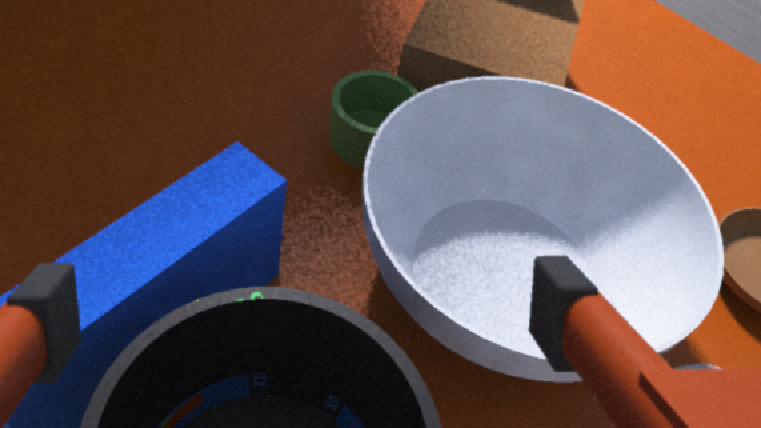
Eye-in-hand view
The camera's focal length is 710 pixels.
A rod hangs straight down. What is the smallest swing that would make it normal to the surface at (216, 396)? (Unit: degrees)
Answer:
around 81°
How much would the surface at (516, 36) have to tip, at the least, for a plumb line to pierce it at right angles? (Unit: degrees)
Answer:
around 0°
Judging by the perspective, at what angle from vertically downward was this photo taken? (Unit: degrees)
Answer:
around 39°
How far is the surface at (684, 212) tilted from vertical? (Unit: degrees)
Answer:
around 11°
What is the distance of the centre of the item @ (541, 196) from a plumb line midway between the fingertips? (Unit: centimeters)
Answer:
around 16.9 centimetres
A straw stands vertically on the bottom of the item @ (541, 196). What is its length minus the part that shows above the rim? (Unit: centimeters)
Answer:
around 6.0 centimetres
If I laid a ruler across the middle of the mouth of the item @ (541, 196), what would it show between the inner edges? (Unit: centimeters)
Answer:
around 15.5 centimetres
